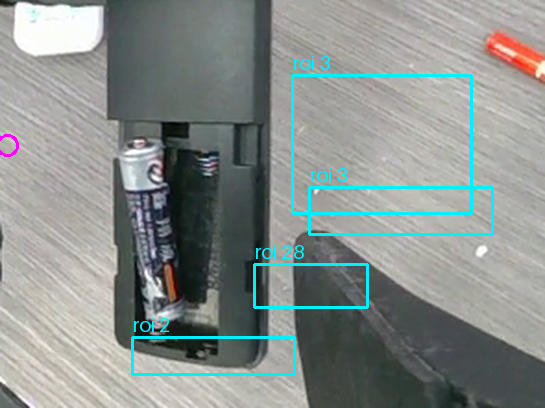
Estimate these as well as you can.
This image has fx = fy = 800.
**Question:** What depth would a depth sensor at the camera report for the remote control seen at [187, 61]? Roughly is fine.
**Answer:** Approx. 17 centimeters

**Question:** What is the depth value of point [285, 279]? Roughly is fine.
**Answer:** Approx. 40 centimeters

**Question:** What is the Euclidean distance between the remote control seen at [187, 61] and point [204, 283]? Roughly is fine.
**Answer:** Approx. 5 centimeters

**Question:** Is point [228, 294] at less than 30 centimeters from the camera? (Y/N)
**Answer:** Y

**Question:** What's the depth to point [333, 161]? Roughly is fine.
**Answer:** Approx. 40 centimeters

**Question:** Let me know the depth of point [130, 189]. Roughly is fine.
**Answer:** Approx. 17 centimeters

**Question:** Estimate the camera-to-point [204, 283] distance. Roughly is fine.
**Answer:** Approx. 18 centimeters

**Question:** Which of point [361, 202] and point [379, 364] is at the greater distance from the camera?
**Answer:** Point [361, 202]

